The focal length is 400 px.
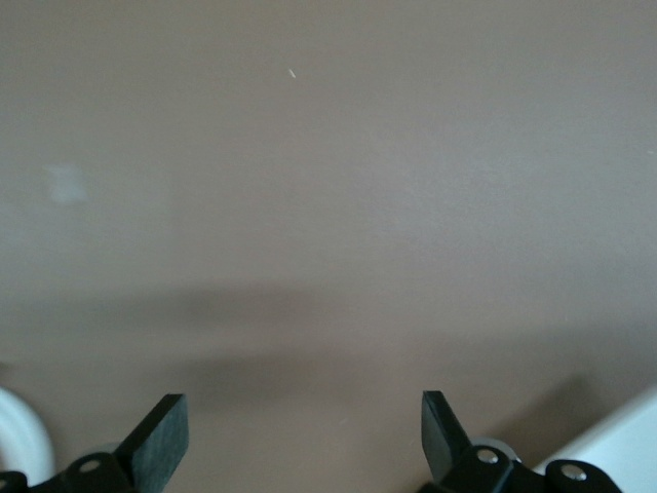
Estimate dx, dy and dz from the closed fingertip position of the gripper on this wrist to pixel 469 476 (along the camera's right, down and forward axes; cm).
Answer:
(4.4, -0.7, -6.8)

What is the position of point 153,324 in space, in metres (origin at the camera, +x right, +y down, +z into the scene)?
(-0.155, 0.064, 0.345)

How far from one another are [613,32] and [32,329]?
22.44 inches

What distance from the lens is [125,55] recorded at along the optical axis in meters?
0.34

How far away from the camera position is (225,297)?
1.135ft

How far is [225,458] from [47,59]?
0.38m

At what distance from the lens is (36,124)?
33.7 cm

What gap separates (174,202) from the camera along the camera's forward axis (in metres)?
0.34

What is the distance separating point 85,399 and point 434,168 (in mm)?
366

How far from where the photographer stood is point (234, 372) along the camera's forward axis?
0.35m

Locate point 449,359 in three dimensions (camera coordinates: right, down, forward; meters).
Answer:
(0.104, 0.097, 0.352)

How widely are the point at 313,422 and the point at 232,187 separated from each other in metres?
0.22

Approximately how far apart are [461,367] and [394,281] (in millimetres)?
97

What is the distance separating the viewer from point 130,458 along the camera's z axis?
0.11 metres

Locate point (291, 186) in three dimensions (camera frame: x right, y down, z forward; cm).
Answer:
(-3.5, -5.6, 34.5)

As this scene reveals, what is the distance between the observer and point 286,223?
34.5 cm

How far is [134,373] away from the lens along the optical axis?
1.134ft

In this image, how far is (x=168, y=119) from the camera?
34.0cm

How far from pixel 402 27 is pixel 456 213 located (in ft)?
0.55

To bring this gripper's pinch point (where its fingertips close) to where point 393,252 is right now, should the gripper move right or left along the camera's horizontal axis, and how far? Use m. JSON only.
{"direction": "right", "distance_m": 0.064}

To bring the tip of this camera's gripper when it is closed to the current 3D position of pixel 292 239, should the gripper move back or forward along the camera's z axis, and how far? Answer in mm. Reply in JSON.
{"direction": "forward", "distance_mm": 182}

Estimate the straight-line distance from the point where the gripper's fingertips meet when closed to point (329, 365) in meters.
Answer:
0.19
